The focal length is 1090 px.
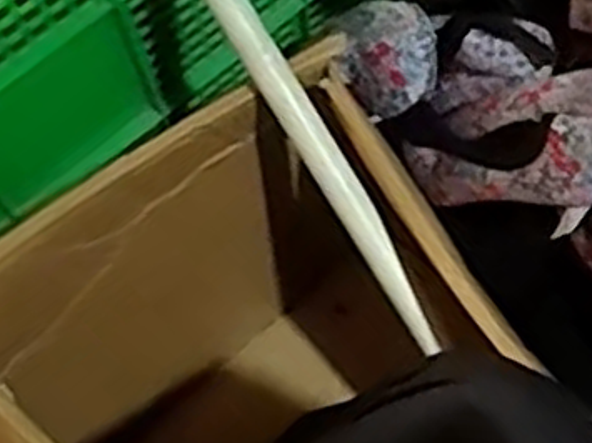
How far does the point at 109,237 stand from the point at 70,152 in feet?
0.496

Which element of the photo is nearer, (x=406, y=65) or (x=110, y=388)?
(x=406, y=65)

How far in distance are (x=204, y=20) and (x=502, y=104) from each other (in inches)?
10.59

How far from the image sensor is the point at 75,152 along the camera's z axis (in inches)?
34.91

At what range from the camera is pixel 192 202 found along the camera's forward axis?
30.75 inches

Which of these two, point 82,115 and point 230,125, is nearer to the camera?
point 230,125

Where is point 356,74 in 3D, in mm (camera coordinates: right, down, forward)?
(45, -110, 805)

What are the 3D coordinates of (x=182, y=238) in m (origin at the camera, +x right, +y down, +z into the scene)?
(-0.080, 0.012, 0.801)

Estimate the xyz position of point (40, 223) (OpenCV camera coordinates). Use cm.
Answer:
(-15.9, 0.1, 71.2)

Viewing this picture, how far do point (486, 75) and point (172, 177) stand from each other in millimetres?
235

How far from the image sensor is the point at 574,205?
0.665 meters

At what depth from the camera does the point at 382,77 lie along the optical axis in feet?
2.598

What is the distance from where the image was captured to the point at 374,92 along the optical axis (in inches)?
31.46

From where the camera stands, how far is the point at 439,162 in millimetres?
778

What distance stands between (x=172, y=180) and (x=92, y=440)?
268 mm

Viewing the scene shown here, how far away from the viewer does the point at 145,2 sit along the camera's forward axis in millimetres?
812

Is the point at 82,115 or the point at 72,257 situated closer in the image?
the point at 72,257

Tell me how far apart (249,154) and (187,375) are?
0.235 metres

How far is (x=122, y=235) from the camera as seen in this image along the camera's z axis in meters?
0.767

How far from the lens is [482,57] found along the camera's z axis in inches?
30.09

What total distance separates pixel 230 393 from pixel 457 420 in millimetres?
472
